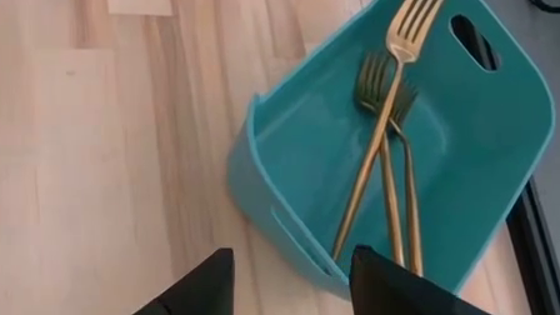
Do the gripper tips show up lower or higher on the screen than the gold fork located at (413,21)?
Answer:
lower
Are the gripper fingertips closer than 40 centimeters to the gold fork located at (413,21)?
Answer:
yes
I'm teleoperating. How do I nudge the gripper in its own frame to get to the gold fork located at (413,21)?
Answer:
right 9.4 centimeters / up 6.8 centimeters / forward 20.0 centimeters
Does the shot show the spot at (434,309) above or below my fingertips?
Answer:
below
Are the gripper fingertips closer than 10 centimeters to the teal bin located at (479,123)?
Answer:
no
